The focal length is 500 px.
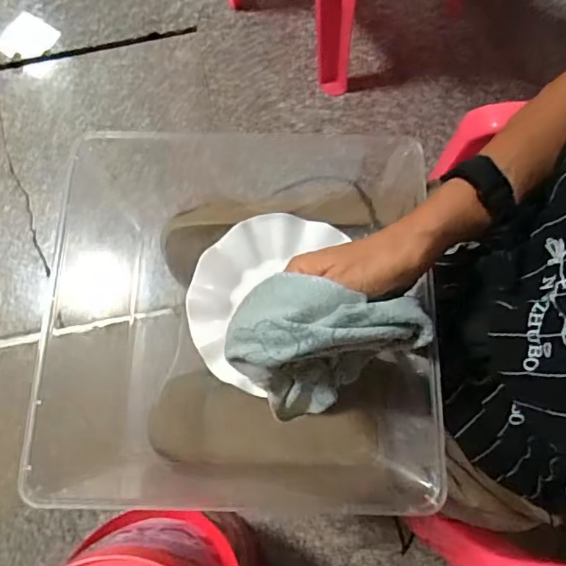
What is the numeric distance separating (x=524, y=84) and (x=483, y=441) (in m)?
0.86

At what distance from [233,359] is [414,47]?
3.188ft

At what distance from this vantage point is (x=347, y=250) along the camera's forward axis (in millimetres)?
347

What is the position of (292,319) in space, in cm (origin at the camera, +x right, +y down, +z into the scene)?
(0.6, 2.3, 32.4)

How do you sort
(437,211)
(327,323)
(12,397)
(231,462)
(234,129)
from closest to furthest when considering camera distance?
(327,323)
(437,211)
(231,462)
(12,397)
(234,129)

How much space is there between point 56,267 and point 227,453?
657 millimetres

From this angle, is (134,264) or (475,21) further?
(475,21)

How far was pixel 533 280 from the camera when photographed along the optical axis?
347mm

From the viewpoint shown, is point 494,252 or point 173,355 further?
point 173,355

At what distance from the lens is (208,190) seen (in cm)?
101.0

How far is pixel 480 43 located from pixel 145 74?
72.0cm

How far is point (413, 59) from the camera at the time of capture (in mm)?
1067

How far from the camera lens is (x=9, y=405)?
0.93 m

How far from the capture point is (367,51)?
1080 mm

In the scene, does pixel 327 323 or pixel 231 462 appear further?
pixel 231 462

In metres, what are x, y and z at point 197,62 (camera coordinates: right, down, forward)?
(-0.185, -0.478, 1.090)

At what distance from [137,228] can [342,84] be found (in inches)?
20.25

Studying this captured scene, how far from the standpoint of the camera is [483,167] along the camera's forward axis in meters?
0.37

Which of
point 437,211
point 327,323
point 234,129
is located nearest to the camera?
point 327,323

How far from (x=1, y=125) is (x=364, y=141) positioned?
766 mm

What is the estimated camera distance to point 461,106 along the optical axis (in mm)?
1031

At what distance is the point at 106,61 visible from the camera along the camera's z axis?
109.2 centimetres

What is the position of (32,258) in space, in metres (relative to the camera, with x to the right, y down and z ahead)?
(-0.499, -0.049, 1.004)
